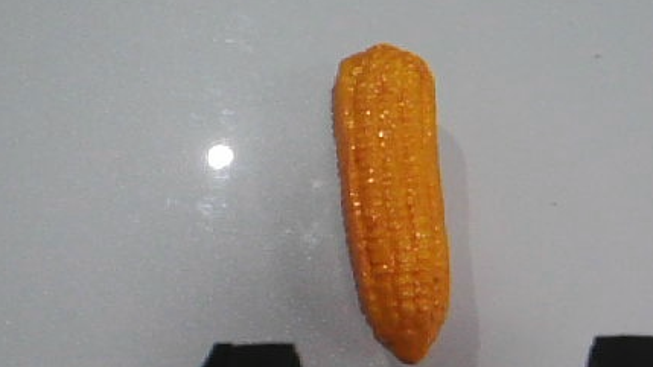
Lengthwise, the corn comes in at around thirteen centimetres.
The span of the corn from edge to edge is four centimetres.
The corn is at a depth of thirty-one centimetres.
